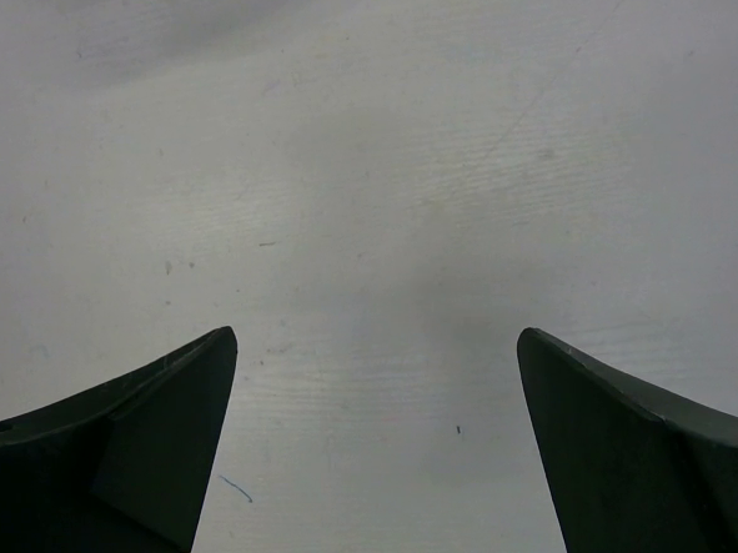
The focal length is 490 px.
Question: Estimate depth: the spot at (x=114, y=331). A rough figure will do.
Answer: 29 cm.

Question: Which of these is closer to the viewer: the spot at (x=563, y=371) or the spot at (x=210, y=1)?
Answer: The spot at (x=563, y=371).

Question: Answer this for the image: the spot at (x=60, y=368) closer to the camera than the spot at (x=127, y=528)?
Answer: Nope.

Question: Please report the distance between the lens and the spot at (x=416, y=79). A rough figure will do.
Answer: 25 cm.

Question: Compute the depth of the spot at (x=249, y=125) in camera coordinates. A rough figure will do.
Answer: 27 cm.

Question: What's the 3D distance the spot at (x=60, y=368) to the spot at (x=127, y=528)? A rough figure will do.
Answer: 26 cm.

